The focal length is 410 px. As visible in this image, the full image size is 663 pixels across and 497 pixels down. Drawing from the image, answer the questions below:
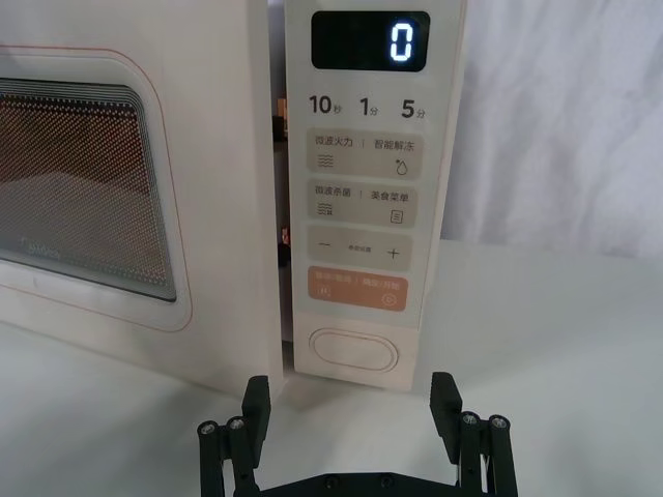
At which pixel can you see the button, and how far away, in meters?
(354, 349), 0.261 meters

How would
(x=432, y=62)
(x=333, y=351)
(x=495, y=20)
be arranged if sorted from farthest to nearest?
(x=495, y=20) > (x=333, y=351) > (x=432, y=62)

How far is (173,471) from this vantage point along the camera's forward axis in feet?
0.753

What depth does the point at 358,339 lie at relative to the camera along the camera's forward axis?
0.256m

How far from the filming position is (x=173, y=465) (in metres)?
0.233

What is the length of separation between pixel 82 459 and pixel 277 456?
0.113m

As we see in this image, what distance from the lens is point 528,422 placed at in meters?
0.266

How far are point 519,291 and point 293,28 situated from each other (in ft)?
1.106

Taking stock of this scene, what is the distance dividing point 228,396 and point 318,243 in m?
0.129

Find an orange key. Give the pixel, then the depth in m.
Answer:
(356,292), 0.241 m

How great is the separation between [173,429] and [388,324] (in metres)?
0.151

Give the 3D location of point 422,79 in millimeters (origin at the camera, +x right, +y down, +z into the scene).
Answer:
(41, -78, 183)

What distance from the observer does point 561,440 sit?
255 millimetres

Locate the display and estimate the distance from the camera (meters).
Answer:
[369, 40], 0.181 meters

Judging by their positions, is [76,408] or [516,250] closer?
[76,408]

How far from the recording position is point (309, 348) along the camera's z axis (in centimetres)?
27.0

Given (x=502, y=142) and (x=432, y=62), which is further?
(x=502, y=142)

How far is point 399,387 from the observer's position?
268mm

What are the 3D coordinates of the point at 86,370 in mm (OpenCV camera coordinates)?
(-180, 88, 298)

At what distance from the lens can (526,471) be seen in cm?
23.5
